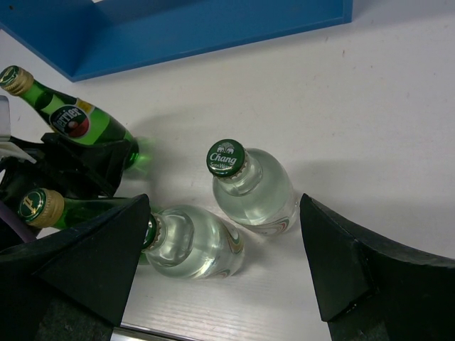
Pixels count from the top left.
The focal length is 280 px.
Prompt: can u tell if the green bottle seen at (x=72, y=117) is left or right of gripper
Response: left

Prompt: What is the depth gap between the gripper fingertips and the green bottle seen at (x=72, y=117), along the approach direction only? I need it in millimeters.
Response: 164

